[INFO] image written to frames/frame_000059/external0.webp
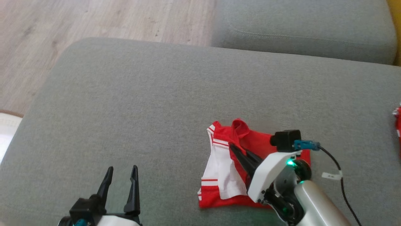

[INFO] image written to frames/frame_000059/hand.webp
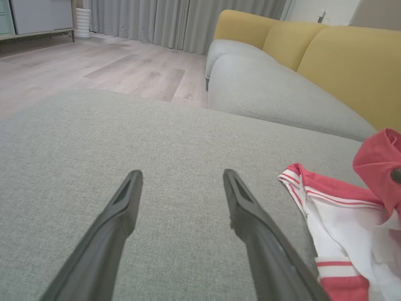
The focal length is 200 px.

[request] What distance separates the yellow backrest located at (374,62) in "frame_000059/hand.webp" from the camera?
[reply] 917 millimeters.
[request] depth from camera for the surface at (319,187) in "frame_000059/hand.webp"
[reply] 256 millimeters.
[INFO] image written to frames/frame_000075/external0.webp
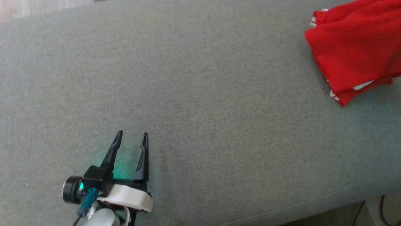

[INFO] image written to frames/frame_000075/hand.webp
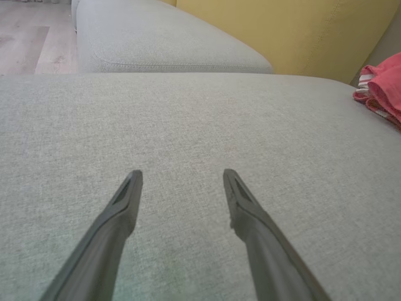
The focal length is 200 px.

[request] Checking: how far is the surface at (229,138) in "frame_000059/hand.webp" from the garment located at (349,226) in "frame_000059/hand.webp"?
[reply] 203 millimeters.
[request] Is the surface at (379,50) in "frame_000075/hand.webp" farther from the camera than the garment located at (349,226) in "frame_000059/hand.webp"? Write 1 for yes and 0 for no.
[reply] 1
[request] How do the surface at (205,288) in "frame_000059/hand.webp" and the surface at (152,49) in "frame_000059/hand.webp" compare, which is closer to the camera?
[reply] The surface at (205,288) in "frame_000059/hand.webp".
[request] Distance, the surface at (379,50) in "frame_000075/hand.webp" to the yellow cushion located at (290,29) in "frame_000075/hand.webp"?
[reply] 320 millimeters.
